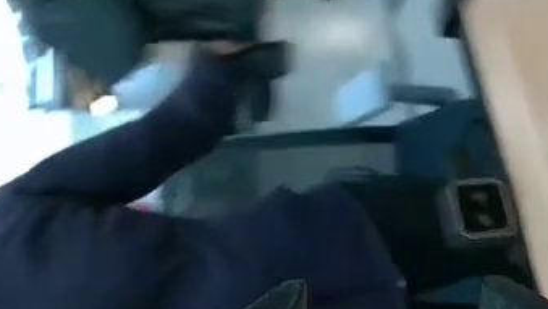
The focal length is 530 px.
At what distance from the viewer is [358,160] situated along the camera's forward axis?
1195 mm

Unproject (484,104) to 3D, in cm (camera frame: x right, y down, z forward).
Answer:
(17.5, -4.2, 42.1)

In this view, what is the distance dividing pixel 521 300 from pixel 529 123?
1.031ft

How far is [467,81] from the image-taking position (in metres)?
0.444

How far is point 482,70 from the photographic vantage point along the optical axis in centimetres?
42.0

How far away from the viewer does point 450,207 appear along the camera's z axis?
1.231 feet

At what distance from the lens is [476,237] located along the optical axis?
36.2cm

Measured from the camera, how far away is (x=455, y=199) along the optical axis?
1.232 feet

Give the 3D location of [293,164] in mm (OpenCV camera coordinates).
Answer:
(47, 24, 1191)

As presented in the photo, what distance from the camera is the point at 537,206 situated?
352mm

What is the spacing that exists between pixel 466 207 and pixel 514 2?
0.156m

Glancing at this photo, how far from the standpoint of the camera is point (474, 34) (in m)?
0.433
